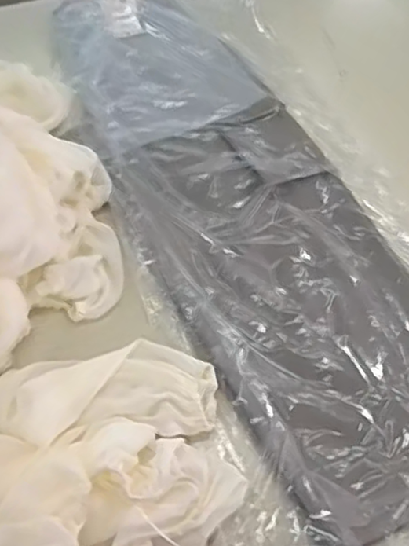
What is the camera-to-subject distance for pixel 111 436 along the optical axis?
0.611 m

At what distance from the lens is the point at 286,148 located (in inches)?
36.55

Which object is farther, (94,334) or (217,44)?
(217,44)

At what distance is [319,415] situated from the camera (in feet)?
2.264

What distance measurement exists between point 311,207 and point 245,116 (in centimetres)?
21.4

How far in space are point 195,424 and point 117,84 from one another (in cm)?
58.3

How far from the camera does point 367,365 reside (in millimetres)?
732

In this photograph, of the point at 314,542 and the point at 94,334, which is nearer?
the point at 314,542

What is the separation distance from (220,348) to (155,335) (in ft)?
0.314

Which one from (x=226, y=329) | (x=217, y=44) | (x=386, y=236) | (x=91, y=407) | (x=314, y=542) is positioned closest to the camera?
(x=314, y=542)

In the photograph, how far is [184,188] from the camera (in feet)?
2.855

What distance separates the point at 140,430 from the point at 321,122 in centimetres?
60.4

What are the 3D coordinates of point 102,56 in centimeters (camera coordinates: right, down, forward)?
(-16.6, -35.3, 101.8)

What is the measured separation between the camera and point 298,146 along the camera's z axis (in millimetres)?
928

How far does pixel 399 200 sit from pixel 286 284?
24.6 centimetres

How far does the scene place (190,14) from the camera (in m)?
1.111

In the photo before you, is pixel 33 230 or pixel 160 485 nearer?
pixel 160 485

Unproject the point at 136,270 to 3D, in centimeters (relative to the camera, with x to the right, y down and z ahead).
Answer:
(-8.9, -0.1, 79.4)

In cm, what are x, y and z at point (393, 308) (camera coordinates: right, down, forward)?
(24.7, 4.7, 77.1)

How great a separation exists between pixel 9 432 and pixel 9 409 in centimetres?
2.7

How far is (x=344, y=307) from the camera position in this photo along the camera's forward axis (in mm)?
775

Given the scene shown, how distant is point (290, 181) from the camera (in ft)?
2.856

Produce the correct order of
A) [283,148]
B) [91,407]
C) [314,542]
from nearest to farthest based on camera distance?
[314,542], [91,407], [283,148]
